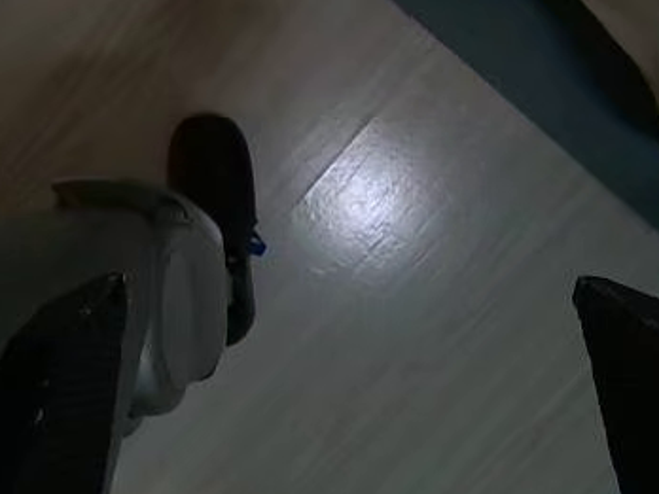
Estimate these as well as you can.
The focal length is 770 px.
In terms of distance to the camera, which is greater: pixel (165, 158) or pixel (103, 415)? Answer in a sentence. Between pixel (165, 158) and pixel (103, 415), the greater distance from the camera belongs to pixel (165, 158).
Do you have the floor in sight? yes
